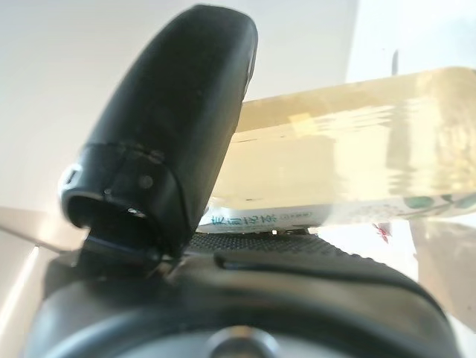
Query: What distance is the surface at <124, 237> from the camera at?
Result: 5.9 centimetres.
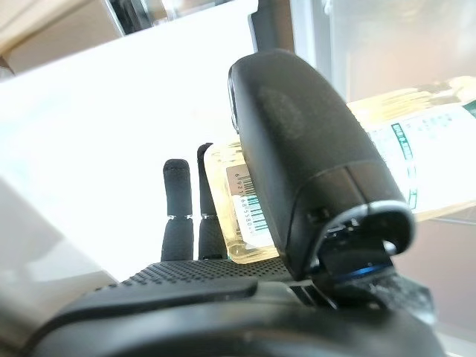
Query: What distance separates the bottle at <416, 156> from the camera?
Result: 9.2 centimetres.
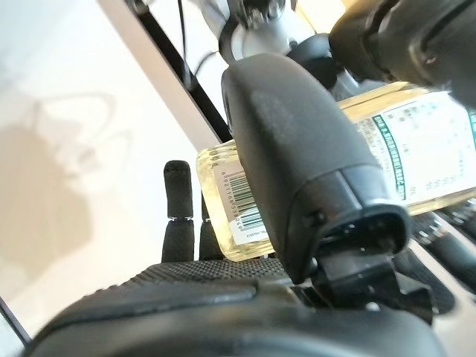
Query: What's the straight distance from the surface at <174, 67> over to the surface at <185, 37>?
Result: 4.4 centimetres.
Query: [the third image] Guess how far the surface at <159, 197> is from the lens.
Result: 40.5 centimetres.
